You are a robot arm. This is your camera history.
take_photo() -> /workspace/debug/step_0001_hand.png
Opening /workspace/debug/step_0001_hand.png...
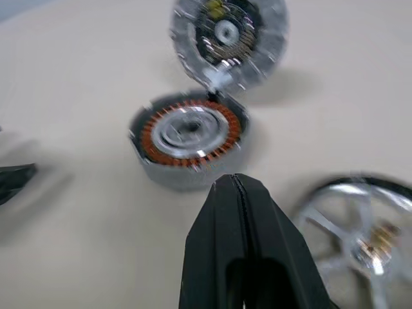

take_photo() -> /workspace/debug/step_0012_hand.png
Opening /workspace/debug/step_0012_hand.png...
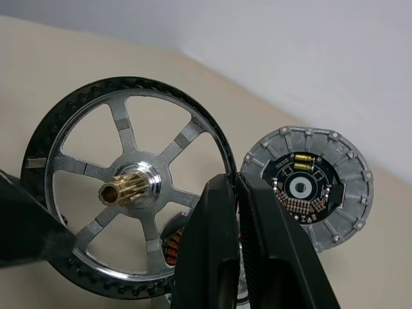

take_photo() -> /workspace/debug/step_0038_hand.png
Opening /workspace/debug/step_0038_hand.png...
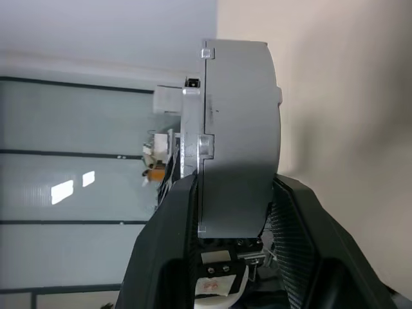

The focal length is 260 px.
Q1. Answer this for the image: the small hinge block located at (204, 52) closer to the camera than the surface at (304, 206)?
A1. no

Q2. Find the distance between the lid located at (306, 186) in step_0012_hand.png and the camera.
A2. ~186 mm

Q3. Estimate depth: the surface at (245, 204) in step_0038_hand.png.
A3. ~91 mm

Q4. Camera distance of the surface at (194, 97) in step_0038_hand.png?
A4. ~107 mm

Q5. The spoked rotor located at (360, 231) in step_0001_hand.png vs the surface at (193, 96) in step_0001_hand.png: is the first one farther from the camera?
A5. no

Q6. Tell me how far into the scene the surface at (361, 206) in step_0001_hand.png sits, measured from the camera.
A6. ~153 mm

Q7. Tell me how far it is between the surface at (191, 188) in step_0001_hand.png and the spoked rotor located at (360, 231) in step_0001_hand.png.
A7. ~108 mm

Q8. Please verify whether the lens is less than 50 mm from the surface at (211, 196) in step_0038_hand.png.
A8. no

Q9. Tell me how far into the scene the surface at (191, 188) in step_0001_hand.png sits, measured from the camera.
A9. ~183 mm

